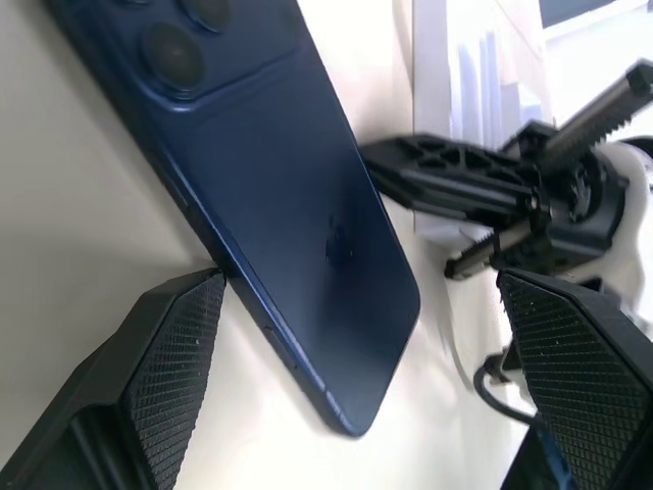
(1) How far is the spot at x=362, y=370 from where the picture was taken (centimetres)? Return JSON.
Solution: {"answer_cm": 13.6}
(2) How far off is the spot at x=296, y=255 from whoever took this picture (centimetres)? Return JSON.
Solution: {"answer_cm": 11.1}
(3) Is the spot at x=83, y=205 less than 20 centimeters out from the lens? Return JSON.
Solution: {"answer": true}
